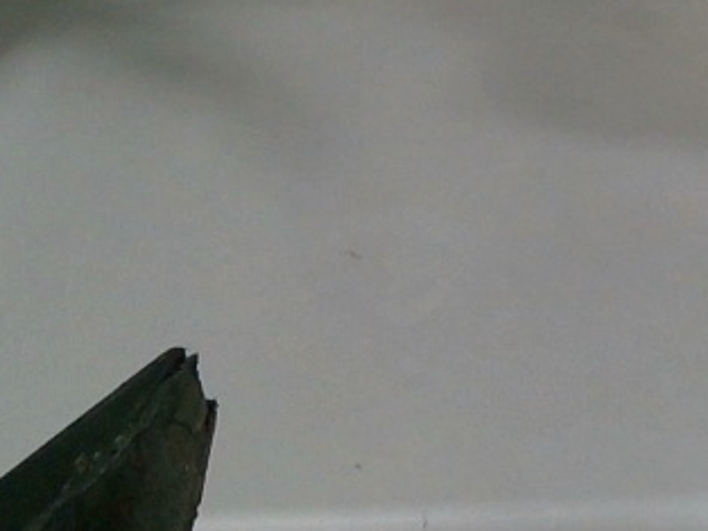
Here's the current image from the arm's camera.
Distance to the surface at (x=390, y=3) exceeds distance to the surface at (x=297, y=369) by how much, in centimeters? Leave out the unit.
Answer: 26.8
Are the camera and the surface at (x=243, y=380) separated by more than 50 cm? (Y/N)
Answer: N
How far from the surface at (x=297, y=369) is the surface at (x=252, y=453), in centimeters? Leave out the unit.
Answer: 3.8
The surface at (x=582, y=312) is how far from the camera, in centimeters? Leave out the unit.
Answer: 32.3
